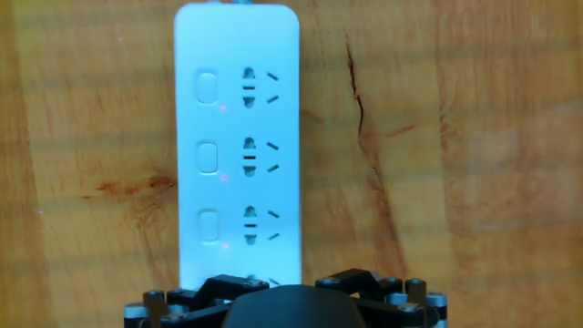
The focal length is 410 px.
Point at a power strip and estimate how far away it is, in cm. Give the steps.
Position in the image: (235, 39)
Endpoints: (177, 146), (298, 145)
Size in pixels = √((298 − 177)² + (146 − 145)²) = 121 px
Physical size ≈ 7.3 cm
Distance = focal length × physical size / size in pixels = 410 × 7.3 / 121 = 24.7 cm
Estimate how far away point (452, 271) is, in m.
0.296
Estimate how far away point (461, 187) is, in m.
0.291
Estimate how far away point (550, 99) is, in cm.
28.9
